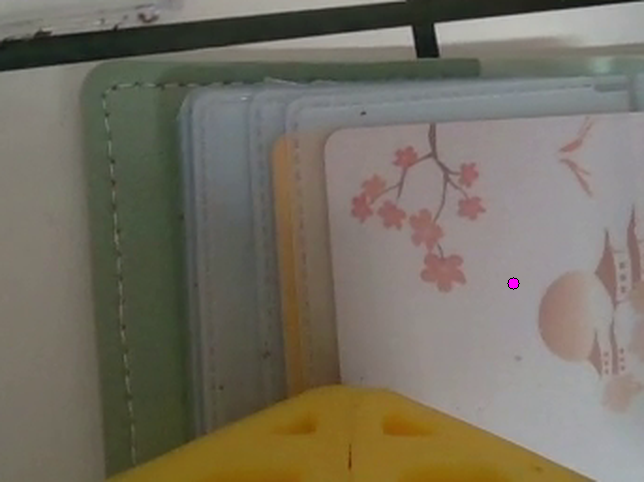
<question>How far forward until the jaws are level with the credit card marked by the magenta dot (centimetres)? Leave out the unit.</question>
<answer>1.6</answer>
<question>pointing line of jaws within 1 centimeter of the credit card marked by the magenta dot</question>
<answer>no</answer>
